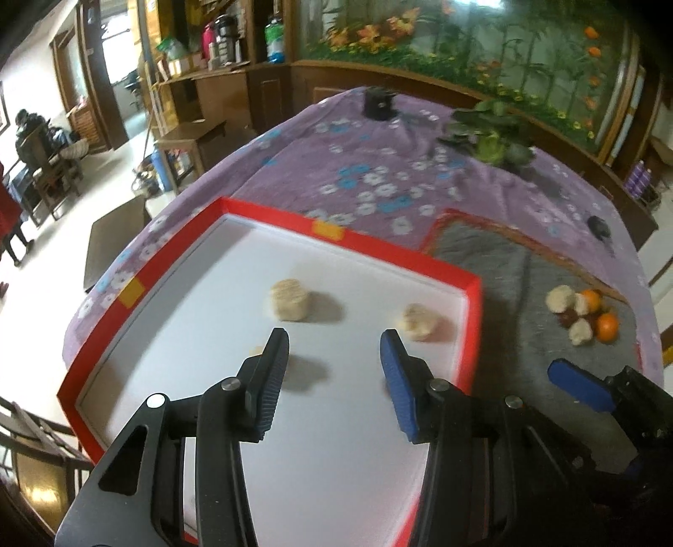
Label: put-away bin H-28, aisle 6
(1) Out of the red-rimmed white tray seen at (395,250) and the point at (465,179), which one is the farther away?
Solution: point at (465,179)
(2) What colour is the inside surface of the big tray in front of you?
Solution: White
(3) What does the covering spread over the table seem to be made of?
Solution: Fabric
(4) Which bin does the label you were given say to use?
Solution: Bin H-28
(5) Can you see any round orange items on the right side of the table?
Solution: Yes, there are round orange items on the right side of the table.
